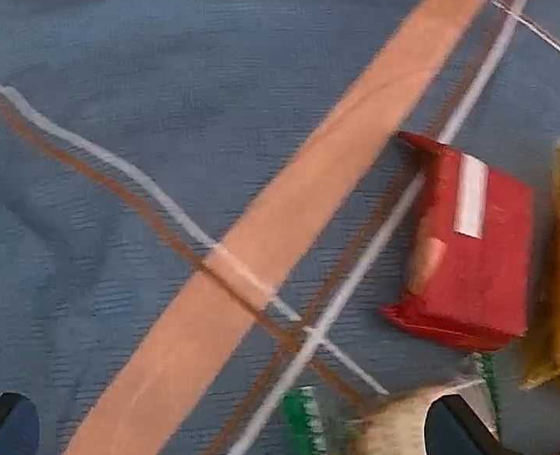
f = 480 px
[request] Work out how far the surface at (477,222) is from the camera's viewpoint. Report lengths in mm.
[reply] 154 mm.
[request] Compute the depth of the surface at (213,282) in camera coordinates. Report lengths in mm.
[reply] Around 154 mm.
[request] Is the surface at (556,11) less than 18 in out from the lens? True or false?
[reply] True.
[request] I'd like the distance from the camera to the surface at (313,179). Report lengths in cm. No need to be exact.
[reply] 17 cm, roughly.
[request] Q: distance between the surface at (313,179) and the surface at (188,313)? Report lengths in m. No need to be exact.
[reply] roughly 0.07 m
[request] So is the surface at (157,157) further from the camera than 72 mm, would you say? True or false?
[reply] True.
